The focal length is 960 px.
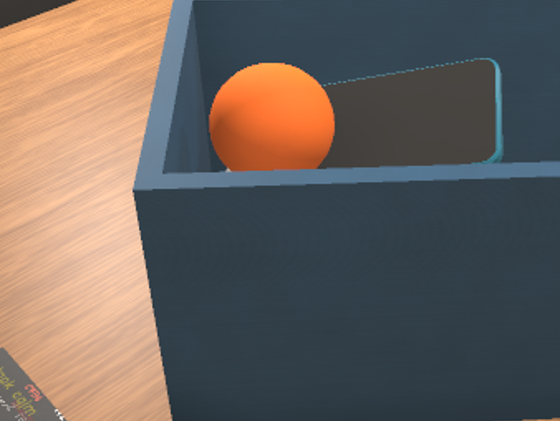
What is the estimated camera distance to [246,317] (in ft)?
1.57

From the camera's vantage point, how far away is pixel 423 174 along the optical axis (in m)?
0.43

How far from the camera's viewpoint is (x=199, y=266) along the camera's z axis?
0.46m

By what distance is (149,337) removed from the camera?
0.60 metres

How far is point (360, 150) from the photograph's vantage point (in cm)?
52.7

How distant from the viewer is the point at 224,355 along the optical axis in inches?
19.50
